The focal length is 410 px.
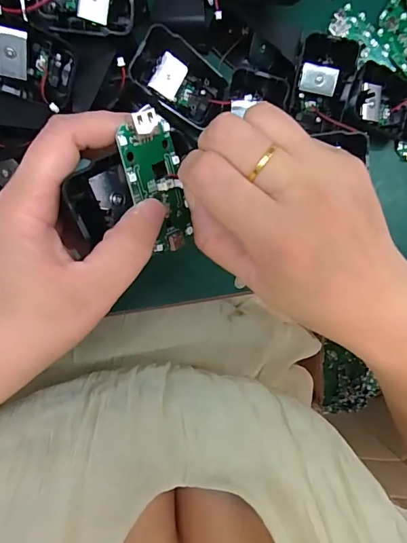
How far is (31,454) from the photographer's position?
0.18 metres

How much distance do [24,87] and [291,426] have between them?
10.71 inches

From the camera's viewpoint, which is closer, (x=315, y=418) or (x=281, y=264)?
(x=281, y=264)

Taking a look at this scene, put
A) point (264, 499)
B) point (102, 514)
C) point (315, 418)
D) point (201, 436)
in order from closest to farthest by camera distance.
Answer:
point (102, 514) < point (264, 499) < point (201, 436) < point (315, 418)

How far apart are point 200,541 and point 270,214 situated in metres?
0.14

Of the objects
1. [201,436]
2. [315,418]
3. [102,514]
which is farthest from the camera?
[315,418]

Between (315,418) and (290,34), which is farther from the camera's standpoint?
(290,34)

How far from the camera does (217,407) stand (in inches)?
8.01

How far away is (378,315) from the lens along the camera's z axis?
0.594 feet

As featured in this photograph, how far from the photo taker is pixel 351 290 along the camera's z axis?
0.563 feet

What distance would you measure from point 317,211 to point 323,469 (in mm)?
127

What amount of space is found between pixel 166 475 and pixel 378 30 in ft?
1.18

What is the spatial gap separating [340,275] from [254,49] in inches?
9.13

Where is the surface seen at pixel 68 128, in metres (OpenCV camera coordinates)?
(-0.053, -0.057, 0.162)

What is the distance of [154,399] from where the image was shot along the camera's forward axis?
20.2 centimetres

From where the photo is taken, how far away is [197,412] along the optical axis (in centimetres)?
19.8

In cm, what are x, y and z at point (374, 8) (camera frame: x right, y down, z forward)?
(13.9, -21.5, 33.3)

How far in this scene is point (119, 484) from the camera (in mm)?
155

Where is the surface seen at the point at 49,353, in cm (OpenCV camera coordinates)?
(-6.4, 3.4, 16.8)

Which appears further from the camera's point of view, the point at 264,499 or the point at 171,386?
the point at 171,386

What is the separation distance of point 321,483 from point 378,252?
109mm

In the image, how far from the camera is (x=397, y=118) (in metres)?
0.34

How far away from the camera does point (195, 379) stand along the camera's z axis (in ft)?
0.73
